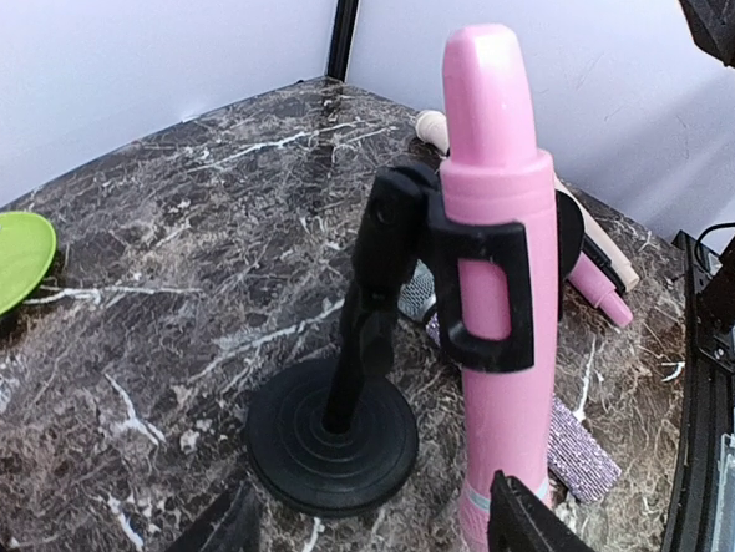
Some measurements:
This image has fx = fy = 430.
Of the spot at <375, 381> and the spot at <462, 166>, the one sitting further away is the spot at <375, 381>.
From where the picture was taken, the spot at <652, 13> is about 0.453 meters away.
Between the spot at <500, 21> and the spot at <313, 521>, the one lying at greater depth is the spot at <500, 21>.
The spot at <700, 388> has a depth from the camera of 0.346 meters.
Relative to the camera, the spot at <705, 429> sits at a depth of 0.308 meters.
